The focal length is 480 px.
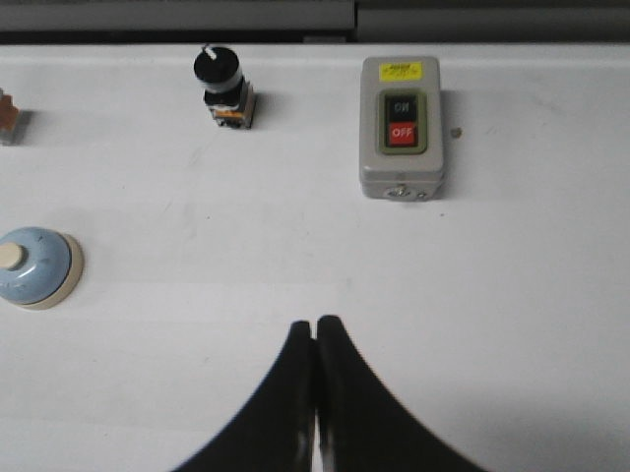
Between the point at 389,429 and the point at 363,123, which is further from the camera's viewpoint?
the point at 363,123

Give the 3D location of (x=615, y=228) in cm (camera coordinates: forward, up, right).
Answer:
(34.7, -0.3, 21.5)

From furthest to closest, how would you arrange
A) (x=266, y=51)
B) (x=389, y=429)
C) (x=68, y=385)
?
(x=266, y=51) > (x=68, y=385) > (x=389, y=429)

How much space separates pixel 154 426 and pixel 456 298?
223 mm

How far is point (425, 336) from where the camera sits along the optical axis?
33.2cm

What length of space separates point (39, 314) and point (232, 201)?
0.166m

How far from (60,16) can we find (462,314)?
1.408ft

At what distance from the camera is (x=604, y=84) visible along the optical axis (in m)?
0.390

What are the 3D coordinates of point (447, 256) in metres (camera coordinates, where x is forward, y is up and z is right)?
(0.351, -0.023, 0.098)

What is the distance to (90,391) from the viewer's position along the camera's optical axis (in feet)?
1.117

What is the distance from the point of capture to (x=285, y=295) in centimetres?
35.3

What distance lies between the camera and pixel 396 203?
1.216ft

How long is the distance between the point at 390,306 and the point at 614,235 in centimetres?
16.6

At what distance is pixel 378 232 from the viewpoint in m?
0.363

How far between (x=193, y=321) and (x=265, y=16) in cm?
26.2

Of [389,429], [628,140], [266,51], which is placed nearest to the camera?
[389,429]

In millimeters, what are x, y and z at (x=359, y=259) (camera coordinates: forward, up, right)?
(357, -25, 35)

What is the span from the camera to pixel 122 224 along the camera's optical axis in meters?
0.387

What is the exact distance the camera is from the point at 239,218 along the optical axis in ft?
1.245

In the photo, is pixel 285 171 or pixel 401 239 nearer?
pixel 401 239

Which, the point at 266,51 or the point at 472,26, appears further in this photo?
the point at 266,51

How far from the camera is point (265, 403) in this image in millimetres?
77

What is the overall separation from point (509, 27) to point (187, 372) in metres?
0.371
